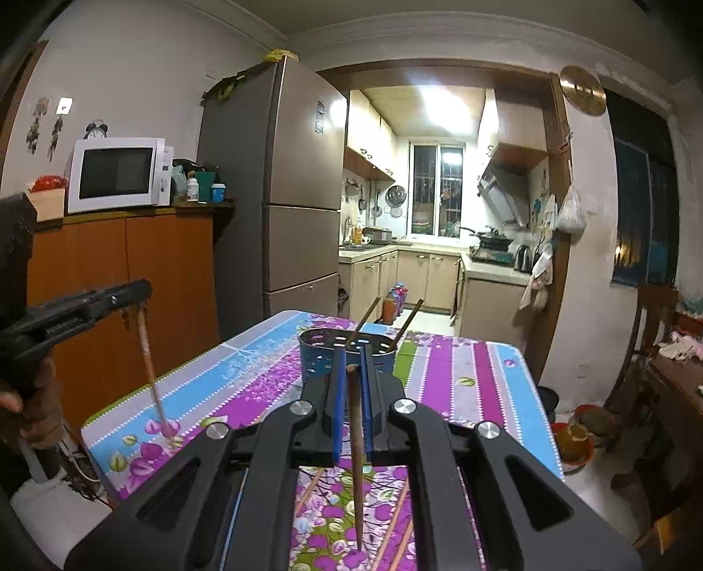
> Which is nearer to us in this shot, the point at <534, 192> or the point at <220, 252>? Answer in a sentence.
The point at <220, 252> is closer to the camera.
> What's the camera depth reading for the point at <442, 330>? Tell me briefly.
Maybe 276 cm.
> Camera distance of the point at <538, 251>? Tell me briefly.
159 cm, roughly.
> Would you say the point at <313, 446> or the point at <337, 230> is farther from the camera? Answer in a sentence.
The point at <337, 230> is more distant.
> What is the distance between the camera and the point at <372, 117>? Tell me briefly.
Close to 240 cm.
